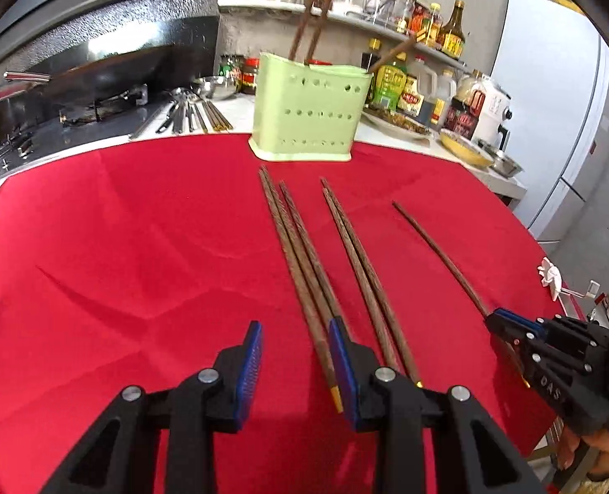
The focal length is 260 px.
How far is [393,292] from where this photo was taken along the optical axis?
0.624 ft

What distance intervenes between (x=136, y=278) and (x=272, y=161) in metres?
0.217

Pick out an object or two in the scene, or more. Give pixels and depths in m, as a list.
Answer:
- red cloth [129,244]: 0.175 m
- pale green perforated utensil holder [310,111]: 0.285 m

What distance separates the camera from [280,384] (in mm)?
127

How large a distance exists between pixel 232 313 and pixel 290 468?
100 mm

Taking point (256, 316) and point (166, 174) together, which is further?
point (166, 174)

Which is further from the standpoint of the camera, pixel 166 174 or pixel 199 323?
pixel 166 174

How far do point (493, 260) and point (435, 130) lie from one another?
28.54 inches

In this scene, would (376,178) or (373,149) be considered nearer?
(376,178)

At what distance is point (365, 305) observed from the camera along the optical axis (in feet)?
0.582

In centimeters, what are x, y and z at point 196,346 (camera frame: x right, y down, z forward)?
(-6.3, 5.8, 13.2)

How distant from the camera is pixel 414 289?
0.197m

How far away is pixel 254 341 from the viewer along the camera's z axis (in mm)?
92

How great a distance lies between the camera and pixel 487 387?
0.455 ft

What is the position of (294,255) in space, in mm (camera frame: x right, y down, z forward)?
(-8, 7, 196)

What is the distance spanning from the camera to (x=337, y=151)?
13.47 inches

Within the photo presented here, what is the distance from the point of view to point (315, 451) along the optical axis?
0.102 meters

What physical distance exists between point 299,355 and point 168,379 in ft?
0.259
